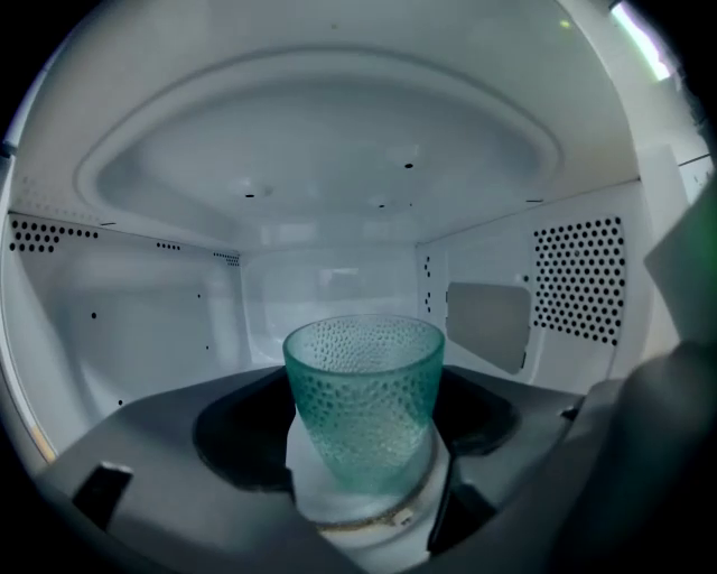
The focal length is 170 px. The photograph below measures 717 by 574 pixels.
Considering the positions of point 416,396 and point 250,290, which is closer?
point 416,396

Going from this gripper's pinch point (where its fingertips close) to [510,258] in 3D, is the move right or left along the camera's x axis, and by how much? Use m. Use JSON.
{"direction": "right", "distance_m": 0.111}

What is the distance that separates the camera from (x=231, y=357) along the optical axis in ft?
0.60

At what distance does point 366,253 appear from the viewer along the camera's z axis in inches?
9.76

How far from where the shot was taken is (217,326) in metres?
0.17

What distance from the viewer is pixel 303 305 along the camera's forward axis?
0.781 feet

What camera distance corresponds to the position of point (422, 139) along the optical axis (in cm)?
7.1

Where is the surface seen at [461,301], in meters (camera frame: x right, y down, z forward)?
(0.114, 0.017, 0.176)

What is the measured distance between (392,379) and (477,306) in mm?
137

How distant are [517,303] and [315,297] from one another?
0.23 m

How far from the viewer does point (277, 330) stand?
0.761ft

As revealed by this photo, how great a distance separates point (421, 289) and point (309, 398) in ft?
0.76

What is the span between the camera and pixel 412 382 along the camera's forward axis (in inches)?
2.57

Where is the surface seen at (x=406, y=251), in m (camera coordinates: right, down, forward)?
(0.071, -0.055, 0.257)

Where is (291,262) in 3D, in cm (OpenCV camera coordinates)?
(-9.9, -3.4, 23.2)

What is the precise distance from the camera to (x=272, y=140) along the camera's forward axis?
2.61 inches

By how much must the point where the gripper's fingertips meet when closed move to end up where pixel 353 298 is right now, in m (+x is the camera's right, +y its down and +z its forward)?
(-0.019, -0.035, 0.140)

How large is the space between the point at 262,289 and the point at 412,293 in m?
0.23

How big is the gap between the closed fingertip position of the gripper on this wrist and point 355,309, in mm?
144

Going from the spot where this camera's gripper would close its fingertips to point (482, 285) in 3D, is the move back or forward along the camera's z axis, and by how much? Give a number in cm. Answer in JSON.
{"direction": "forward", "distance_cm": 3.3}

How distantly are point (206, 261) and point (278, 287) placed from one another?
0.330 feet

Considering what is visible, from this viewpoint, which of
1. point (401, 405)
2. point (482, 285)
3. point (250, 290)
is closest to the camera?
point (401, 405)

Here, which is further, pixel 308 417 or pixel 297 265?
pixel 297 265

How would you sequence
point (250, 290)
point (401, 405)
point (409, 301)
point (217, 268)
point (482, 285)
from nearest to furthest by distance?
point (401, 405) < point (482, 285) < point (217, 268) < point (250, 290) < point (409, 301)

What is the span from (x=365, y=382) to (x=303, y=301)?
19.7 centimetres

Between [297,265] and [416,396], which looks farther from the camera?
[297,265]

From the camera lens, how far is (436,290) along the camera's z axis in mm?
225
